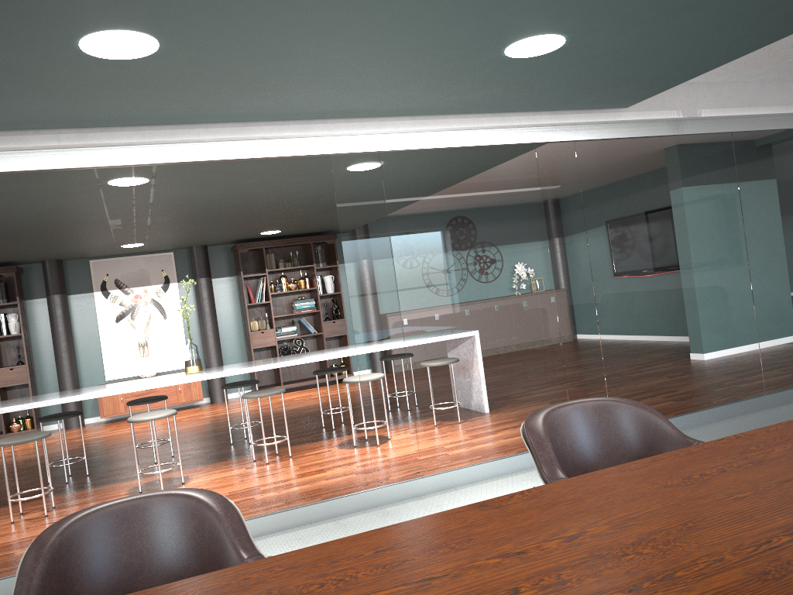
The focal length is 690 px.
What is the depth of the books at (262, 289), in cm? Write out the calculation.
Edge pixels: (262, 277), (262, 301)
Physical size ≈ 32.2 cm
Apparent size = 301 - 277 = 24 px
Distance = focal length · physical size / apparent size = 690 · 32.2 / 24 = 925.8 cm
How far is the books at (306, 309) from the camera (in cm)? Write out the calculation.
Edge pixels: (292, 310), (317, 309)
Physical size ≈ 33.3 cm
Apparent size = √((317 - 292)² + (310 - 309)²) = 25 px
Distance = focal length · physical size / apparent size = 690 · 33.3 / 25 = 919.1 cm
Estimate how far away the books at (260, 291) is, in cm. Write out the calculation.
Edge pixels: (261, 277), (259, 302)
Physical size ≈ 32.9 cm
Apparent size = √((261 - 259)² + (302 - 277)²) = 25 px
Distance = focal length · physical size / apparent size = 690 · 32.9 / 25 = 908.0 cm
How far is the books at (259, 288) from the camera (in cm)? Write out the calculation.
Edge pixels: (261, 277), (259, 302)
Physical size ≈ 32.9 cm
Apparent size = √((261 - 259)² + (302 - 277)²) = 25 px
Distance = focal length · physical size / apparent size = 690 · 32.9 / 25 = 908.0 cm
